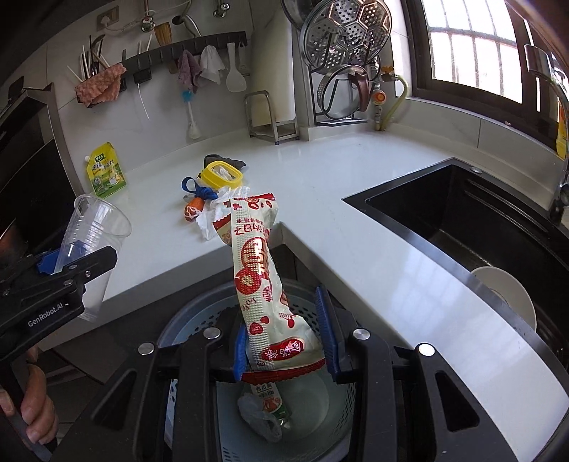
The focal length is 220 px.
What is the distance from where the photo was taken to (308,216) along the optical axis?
0.915 feet

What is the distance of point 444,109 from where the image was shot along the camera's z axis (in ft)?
1.403

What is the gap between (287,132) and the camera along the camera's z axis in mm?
601

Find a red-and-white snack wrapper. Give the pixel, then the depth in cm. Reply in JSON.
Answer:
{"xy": [256, 263], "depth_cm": 10.4}

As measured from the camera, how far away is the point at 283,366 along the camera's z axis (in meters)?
0.088

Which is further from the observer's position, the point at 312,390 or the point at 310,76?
the point at 310,76

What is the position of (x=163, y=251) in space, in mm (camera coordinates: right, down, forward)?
(-166, 12, 263)

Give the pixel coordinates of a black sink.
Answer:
(479,227)

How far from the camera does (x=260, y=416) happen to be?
314 millimetres

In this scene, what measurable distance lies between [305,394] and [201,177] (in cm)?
44.6

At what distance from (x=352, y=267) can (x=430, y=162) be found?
395 millimetres

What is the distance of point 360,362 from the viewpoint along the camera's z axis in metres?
0.065

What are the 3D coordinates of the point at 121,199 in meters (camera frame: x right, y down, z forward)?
(-0.463, -0.120, 0.481)

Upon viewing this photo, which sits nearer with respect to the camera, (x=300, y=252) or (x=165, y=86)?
(x=300, y=252)

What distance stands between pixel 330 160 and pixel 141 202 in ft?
1.438

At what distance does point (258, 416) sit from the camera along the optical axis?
12.37 inches

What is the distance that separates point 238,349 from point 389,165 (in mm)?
440

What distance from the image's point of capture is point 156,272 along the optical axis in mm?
231

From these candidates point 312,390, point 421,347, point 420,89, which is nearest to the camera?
point 421,347
